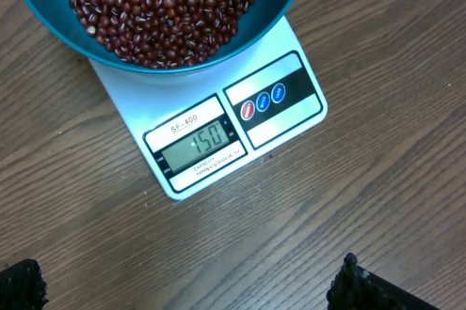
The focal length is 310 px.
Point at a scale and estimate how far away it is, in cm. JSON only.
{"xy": [208, 117], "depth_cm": 24.2}
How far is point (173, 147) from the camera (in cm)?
24.2
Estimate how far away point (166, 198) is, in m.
0.260
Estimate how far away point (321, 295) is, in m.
0.269
